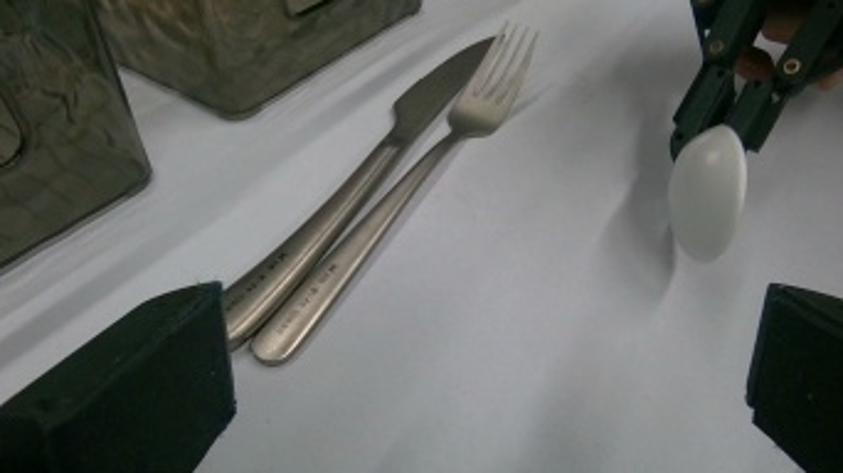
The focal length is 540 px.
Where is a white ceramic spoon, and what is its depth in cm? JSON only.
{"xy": [708, 178], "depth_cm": 17.6}
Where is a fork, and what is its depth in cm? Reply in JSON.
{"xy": [481, 104], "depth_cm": 25.2}
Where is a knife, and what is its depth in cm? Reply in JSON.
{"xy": [255, 296], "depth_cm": 16.6}
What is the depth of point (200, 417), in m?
0.08
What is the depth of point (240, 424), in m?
0.14
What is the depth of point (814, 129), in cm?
27.1
